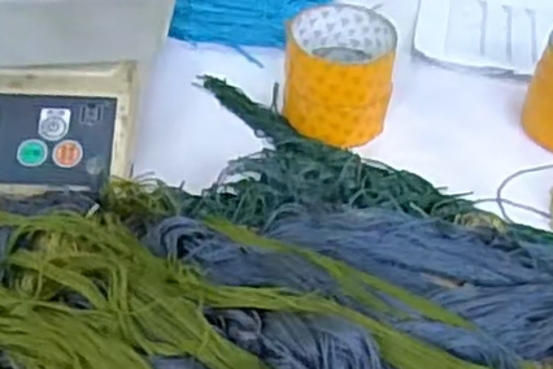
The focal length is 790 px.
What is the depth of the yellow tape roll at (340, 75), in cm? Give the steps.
Edges: (341, 2), (341, 147)
Real size ≈ 11.1 cm
Apparent size = 147 - 2 = 145 px
Distance = focal length × real size / apparent size = 790 × 11.1 / 145 = 60.5 cm
